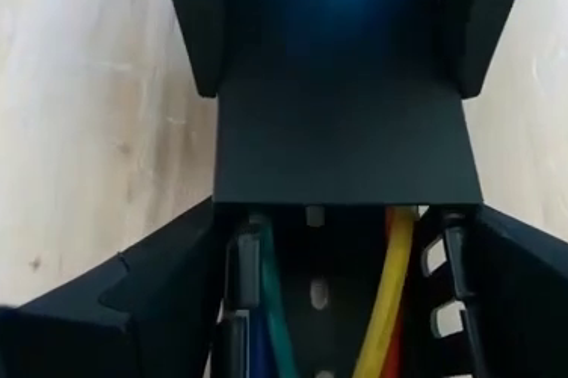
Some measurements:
the flat black cover at (340,135) height off gripper centerline, wrist view (cm; positive means up) = 2
